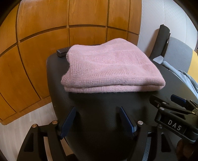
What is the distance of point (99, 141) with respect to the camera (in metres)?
0.085

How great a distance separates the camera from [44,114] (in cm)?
64.1

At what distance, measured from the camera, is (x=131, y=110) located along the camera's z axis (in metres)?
0.121

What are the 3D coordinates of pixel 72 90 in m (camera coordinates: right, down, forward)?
(-0.043, 0.007, 0.125)

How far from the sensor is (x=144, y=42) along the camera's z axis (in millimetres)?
961

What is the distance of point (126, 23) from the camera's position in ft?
2.163

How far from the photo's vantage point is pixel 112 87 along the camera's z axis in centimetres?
13.0

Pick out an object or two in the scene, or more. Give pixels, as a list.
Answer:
- folded pink sweater (109,70)

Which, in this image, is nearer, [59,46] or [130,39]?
[59,46]

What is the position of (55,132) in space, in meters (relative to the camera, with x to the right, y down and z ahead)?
(-0.039, 0.043, 0.054)

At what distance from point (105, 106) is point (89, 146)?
0.070 meters

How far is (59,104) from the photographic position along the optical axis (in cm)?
12.1

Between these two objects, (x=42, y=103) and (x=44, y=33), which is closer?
(x=44, y=33)

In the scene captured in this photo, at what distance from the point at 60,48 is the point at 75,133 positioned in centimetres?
64.2

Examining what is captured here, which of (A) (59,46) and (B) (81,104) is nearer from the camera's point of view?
(B) (81,104)

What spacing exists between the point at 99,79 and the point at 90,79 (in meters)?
0.012

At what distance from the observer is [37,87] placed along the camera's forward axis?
0.569 metres

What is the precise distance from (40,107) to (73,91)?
88.2 centimetres
